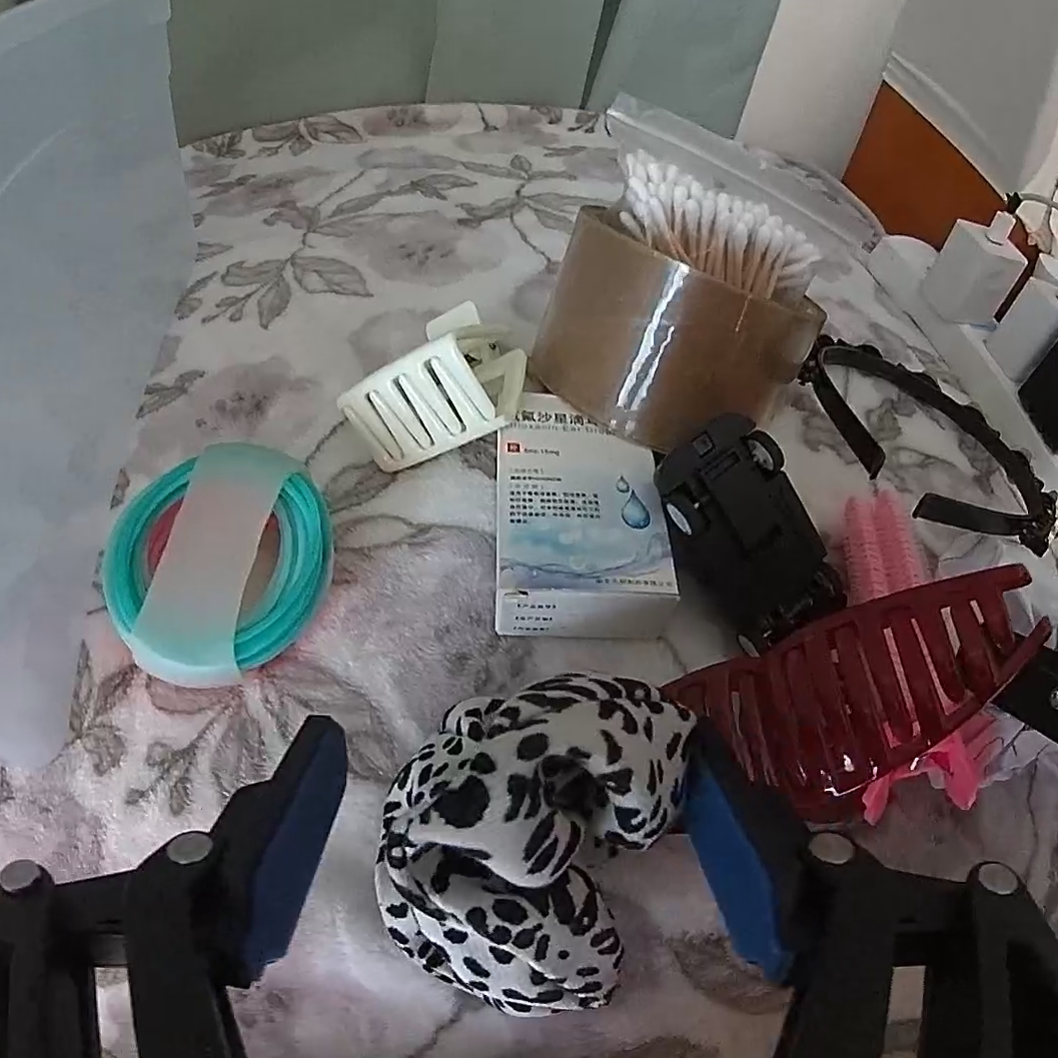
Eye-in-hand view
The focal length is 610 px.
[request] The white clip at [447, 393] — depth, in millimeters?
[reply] approx. 154 mm
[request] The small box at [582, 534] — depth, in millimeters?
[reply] approx. 144 mm
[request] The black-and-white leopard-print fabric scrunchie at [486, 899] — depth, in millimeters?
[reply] approx. 88 mm
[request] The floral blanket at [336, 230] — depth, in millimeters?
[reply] approx. 254 mm
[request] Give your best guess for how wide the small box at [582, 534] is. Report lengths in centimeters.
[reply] approx. 4.1 cm
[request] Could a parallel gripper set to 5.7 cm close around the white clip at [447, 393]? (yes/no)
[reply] yes
